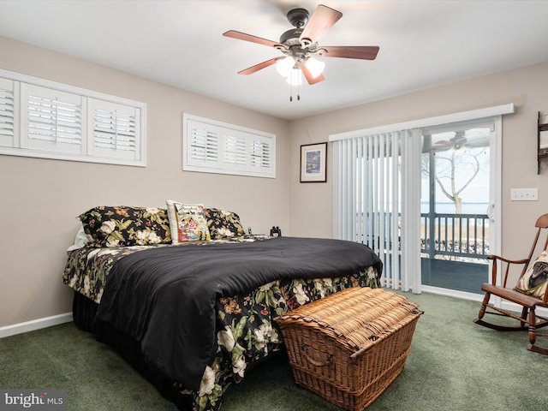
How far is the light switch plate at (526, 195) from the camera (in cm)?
315.8
